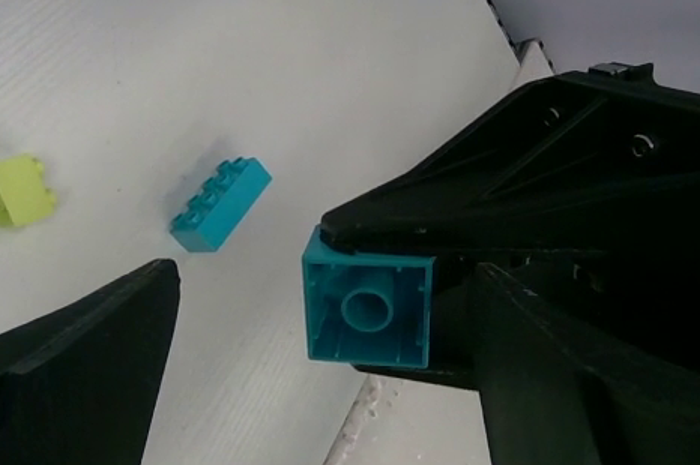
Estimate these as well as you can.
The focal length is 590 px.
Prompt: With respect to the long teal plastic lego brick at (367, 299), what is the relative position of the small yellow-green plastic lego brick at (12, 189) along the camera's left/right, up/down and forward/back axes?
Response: left: 15.8 cm / up: 3.1 cm / forward: 12.0 cm

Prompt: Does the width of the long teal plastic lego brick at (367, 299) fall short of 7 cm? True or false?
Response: true

